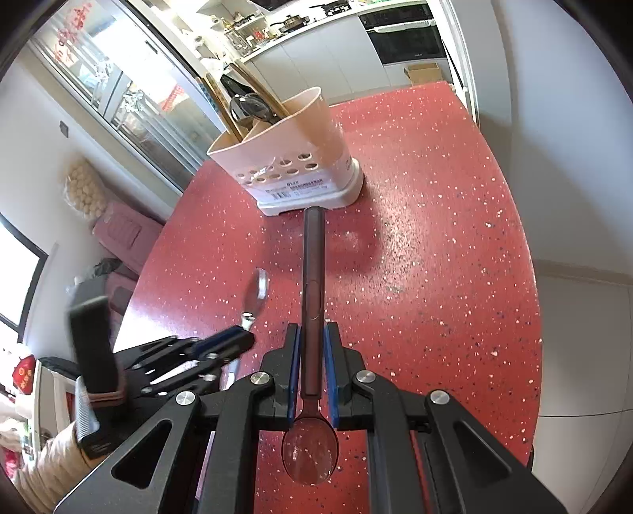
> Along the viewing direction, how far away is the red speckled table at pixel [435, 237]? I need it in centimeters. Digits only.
21.0
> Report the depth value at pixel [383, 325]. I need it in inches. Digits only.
7.8
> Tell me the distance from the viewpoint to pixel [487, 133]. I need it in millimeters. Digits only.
299
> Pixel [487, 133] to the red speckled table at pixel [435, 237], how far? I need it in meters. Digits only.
0.309
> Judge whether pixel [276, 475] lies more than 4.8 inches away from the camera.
yes
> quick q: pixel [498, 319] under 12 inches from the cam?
yes
